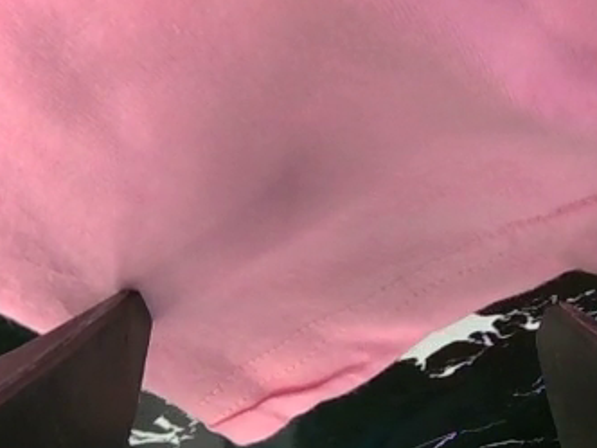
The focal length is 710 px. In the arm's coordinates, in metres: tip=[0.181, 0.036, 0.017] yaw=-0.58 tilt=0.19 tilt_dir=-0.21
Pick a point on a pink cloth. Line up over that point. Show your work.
Pink cloth: at (326, 67)
Where the gripper would land: (331, 299)
Error right in the picture ≈ 0.002 m
Error up in the picture ≈ 0.056 m
Picture right, in the arm's axes = (cos(yaw), sin(yaw)) = (cos(-0.58), sin(-0.58)) = (0.836, -0.548)
Picture up, in the arm's axes = (-sin(yaw), cos(yaw)) = (0.548, 0.836)
Move = error right × picture right + error up × picture up = 0.002 × (0.836, -0.548) + 0.056 × (0.548, 0.836) = (0.032, 0.046) m
Goal = tip + move = (0.181, 0.036) + (0.032, 0.046) = (0.213, 0.082) m
Length of the move = √(0.032² + 0.046²) = 0.056 m
Already lined up (within 0.02 m)? 0.056 ≥ 0.02, so no
